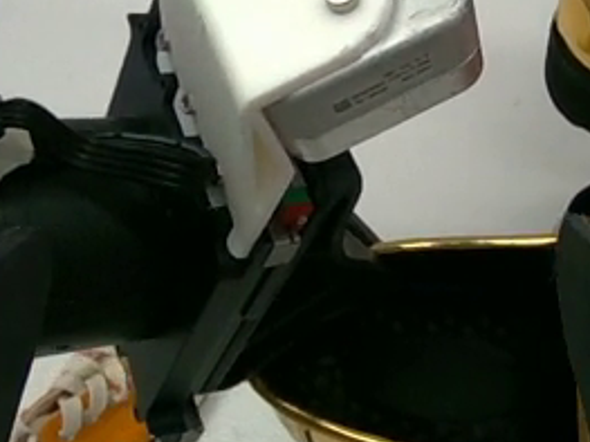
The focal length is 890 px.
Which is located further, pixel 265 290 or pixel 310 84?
pixel 265 290

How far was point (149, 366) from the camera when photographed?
0.769 feet

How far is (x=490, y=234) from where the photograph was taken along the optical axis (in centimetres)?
59.0

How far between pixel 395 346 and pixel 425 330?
0.041ft

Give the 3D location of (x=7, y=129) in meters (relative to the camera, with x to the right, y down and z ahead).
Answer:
(-0.060, -0.020, 0.187)

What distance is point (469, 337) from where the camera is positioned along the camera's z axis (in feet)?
1.065

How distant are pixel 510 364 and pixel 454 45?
0.194m

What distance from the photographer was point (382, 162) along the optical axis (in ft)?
2.076

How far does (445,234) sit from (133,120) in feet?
1.354

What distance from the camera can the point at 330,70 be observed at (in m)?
0.146

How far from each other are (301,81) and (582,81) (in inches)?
10.01

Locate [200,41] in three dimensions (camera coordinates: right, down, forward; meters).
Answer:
(-0.017, -0.033, 0.163)

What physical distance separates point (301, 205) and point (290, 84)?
4.5 cm

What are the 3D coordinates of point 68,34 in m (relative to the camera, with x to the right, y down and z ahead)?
(-0.194, -0.160, 0.756)

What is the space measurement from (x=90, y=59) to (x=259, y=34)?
2.031 feet

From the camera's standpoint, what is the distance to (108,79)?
723 millimetres

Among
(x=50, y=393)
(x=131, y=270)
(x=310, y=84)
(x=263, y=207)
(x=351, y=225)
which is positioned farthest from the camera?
(x=50, y=393)

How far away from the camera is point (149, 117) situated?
214 mm

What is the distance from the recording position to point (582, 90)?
1.214ft

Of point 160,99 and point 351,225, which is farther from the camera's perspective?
point 351,225

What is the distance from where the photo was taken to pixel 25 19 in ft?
2.544

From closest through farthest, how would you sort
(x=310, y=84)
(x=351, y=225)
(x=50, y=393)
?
(x=310, y=84), (x=351, y=225), (x=50, y=393)

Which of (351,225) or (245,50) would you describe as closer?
(245,50)
